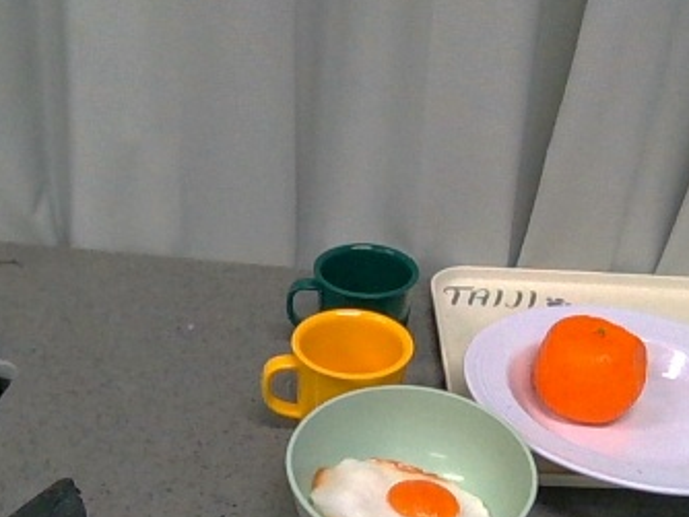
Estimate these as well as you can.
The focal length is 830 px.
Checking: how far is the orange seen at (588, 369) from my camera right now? Roughly 53.7 cm.
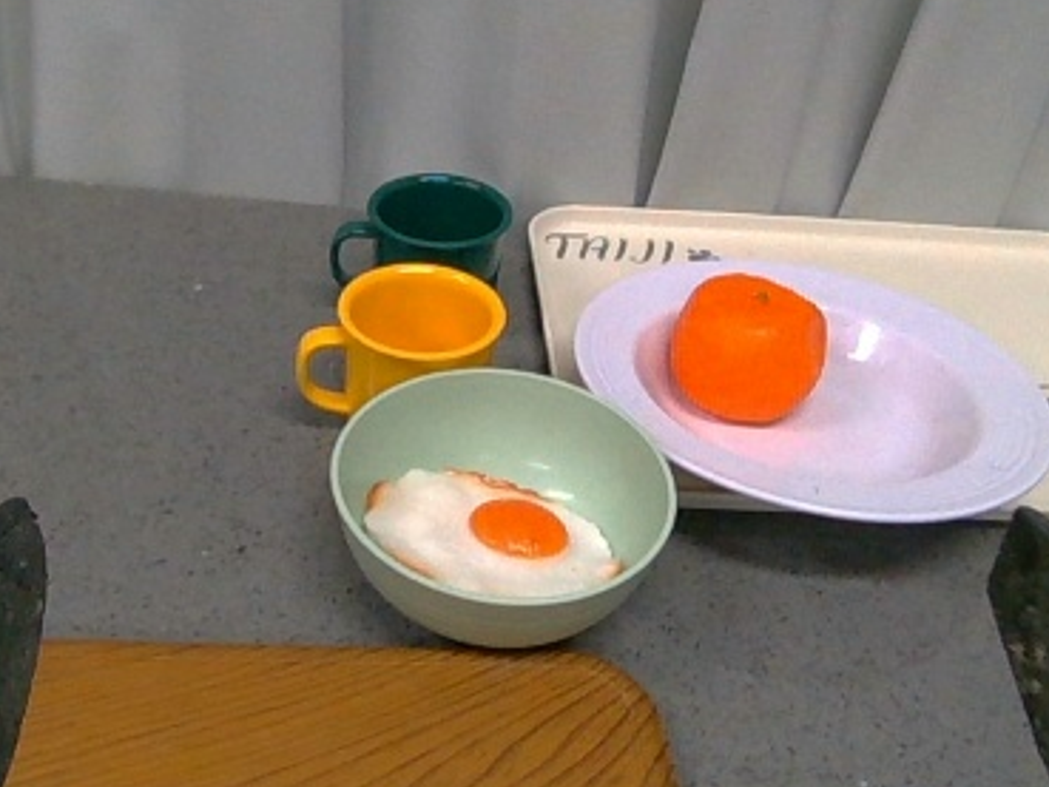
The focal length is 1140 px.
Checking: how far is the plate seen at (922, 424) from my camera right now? Roughly 57.2 cm.
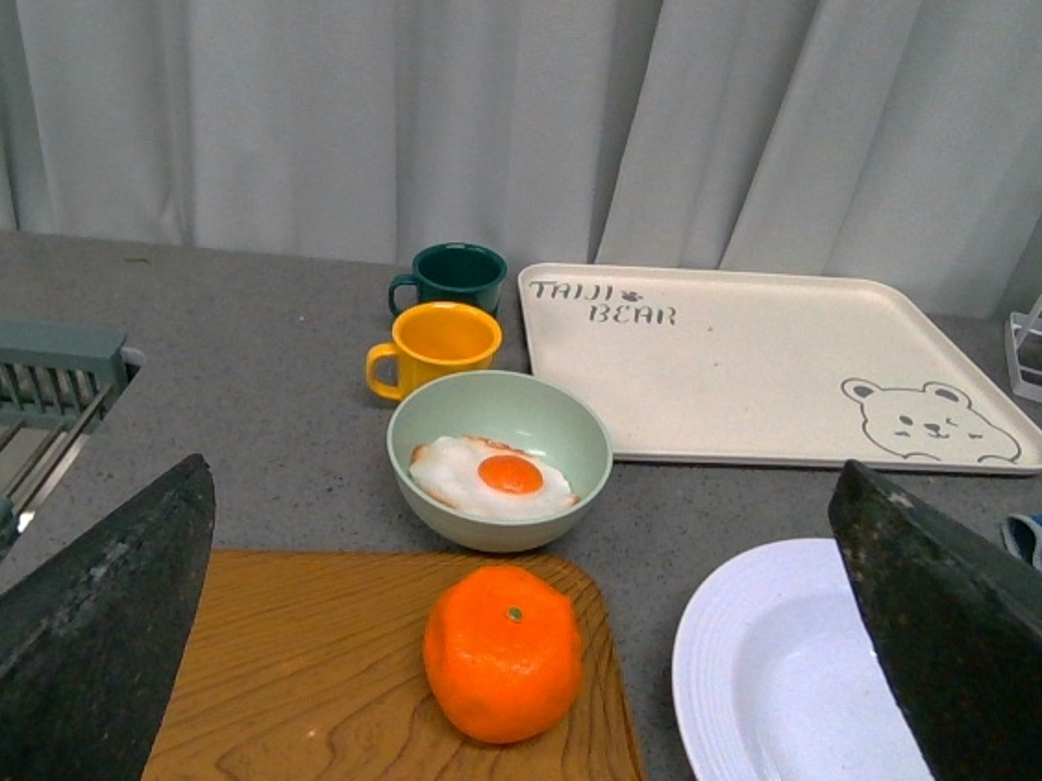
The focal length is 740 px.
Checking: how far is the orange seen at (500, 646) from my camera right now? Roughly 31.3 cm.
